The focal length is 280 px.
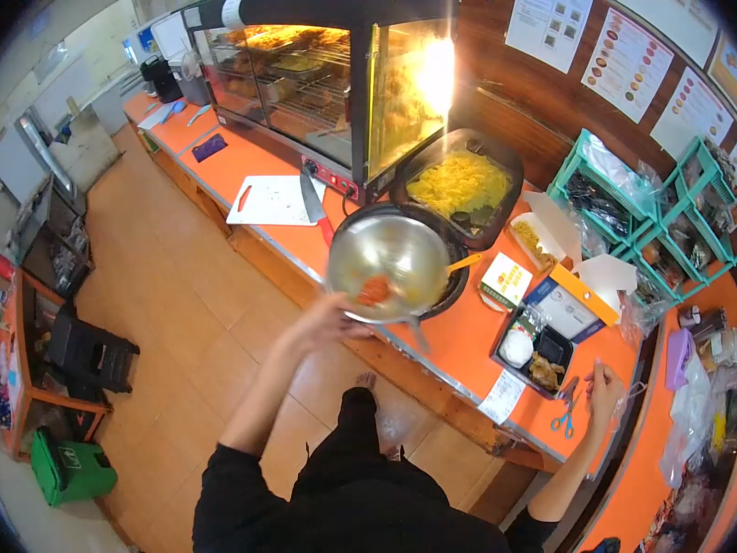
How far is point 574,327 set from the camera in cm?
58.0

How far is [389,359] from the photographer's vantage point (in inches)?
49.57

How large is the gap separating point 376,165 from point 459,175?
28.6cm

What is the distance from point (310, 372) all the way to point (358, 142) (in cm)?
109.1

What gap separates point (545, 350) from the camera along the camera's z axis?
669 millimetres

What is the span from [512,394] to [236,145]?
129.6 cm

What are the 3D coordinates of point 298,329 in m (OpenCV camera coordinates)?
(-0.094, 0.071, 0.371)

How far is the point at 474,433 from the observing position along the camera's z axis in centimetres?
110.7

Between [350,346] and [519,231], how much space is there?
885mm

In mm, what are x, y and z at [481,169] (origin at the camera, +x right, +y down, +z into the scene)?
(355, -344, 805)

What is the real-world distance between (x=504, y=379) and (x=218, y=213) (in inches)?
56.48

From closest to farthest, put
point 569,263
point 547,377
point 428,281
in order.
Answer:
point 428,281, point 547,377, point 569,263

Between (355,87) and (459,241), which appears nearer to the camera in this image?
(355,87)

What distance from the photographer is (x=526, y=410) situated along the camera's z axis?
582mm

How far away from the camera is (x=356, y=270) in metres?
0.502

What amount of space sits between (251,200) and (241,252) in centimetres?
76.2

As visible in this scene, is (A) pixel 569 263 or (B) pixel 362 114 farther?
(A) pixel 569 263

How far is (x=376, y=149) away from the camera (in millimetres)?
646

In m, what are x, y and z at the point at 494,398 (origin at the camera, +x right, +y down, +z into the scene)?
(0.299, 0.287, 0.581)

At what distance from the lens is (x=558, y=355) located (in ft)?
2.084

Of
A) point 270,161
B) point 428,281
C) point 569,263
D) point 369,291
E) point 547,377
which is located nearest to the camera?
point 428,281

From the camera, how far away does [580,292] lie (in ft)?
1.664

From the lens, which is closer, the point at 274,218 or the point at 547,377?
the point at 547,377
